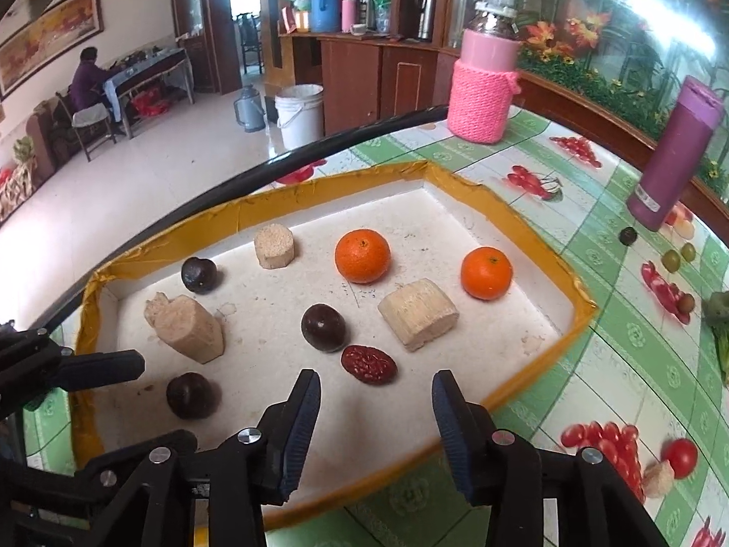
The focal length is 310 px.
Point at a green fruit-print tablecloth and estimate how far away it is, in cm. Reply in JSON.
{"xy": [603, 364], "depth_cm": 17.3}
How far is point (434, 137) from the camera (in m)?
0.344
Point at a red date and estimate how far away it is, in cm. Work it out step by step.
Location: (369, 364)
Edges: (342, 352), (396, 378)
Span in the image = √((396 − 342)² + (378 − 352)²) = 60 px
Actual span ≈ 3.2 cm
Distance from the camera = focal length × actual span ÷ span in the image = 310 × 3.2 ÷ 60 = 16.5 cm
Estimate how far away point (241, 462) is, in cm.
6.5
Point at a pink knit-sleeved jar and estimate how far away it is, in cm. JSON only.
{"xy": [484, 82], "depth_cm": 27.3}
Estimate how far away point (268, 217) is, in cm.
21.8
